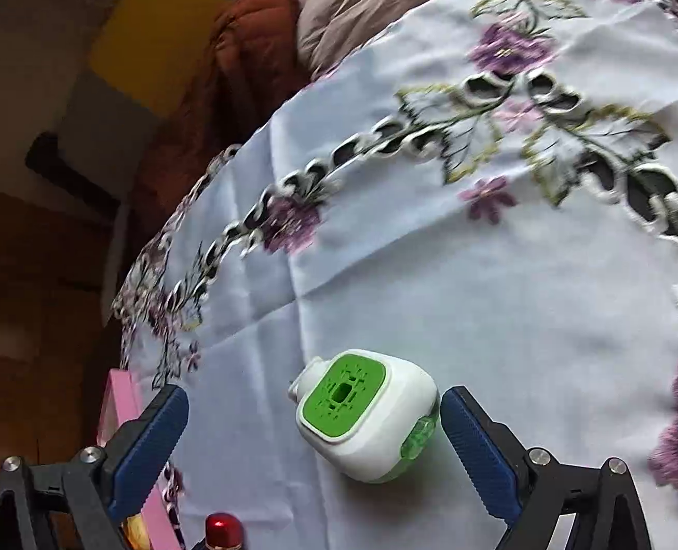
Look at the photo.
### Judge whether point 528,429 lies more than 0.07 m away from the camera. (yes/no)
Yes

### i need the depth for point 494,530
9.4 cm

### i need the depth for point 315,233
21.5 cm

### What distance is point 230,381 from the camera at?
22.5 cm

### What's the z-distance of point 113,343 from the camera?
49.6 cm

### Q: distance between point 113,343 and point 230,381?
44.5 cm

